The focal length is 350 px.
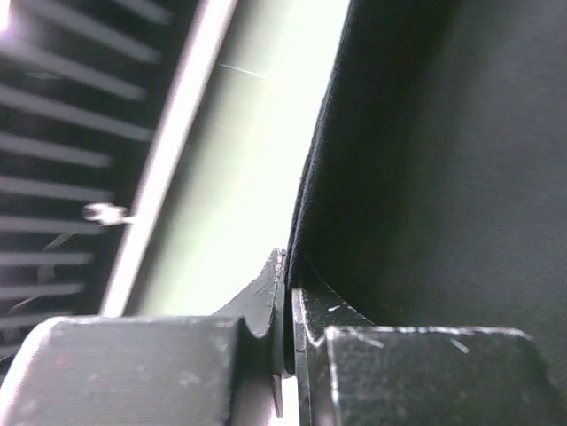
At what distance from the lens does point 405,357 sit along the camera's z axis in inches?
1.26

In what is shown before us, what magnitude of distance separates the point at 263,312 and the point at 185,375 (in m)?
0.05

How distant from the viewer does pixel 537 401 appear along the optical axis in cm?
2.9

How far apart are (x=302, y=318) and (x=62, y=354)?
0.05m

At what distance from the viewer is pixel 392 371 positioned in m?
0.03

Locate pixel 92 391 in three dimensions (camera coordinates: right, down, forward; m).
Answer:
(-0.017, 0.016, 0.030)

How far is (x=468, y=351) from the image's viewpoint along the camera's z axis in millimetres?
32

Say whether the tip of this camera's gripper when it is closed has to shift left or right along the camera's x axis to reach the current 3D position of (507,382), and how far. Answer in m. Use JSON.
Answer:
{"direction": "right", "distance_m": 0.018}

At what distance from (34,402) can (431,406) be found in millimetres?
34

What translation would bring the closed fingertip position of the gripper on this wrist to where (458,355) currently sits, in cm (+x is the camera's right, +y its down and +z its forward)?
(1.5, -0.6, -11.7)

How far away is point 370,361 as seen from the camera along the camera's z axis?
3.2 cm

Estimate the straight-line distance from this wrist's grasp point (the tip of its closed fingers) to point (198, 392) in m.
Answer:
0.12

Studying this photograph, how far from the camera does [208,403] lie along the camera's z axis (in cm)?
3.1

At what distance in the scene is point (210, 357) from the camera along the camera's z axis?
0.03 m

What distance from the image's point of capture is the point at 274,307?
3.42 inches

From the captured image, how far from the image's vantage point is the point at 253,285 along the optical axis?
10.3 cm

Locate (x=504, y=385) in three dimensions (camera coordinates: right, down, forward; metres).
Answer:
(0.019, 0.015, 0.030)

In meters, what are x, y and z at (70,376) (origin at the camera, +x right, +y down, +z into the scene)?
(-0.020, 0.015, 0.031)
